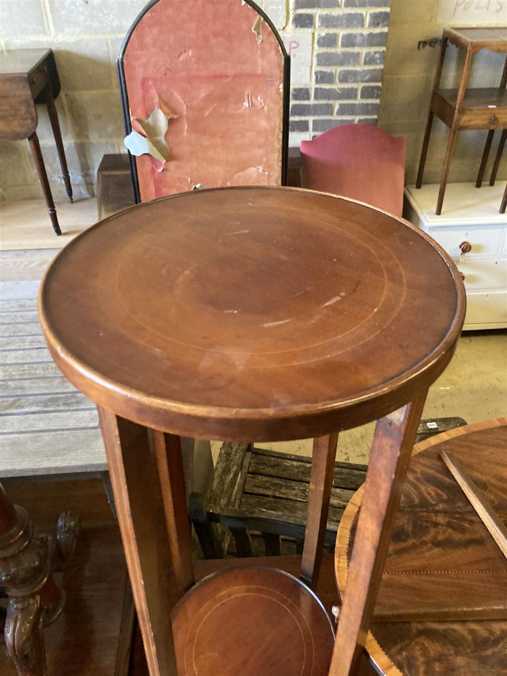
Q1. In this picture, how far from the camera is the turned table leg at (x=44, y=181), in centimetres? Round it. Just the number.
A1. 276

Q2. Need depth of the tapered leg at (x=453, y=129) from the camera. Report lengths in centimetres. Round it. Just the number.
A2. 286

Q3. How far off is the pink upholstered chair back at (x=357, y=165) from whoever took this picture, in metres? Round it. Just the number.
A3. 2.93

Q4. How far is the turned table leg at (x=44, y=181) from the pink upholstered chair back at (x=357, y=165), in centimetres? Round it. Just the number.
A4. 118

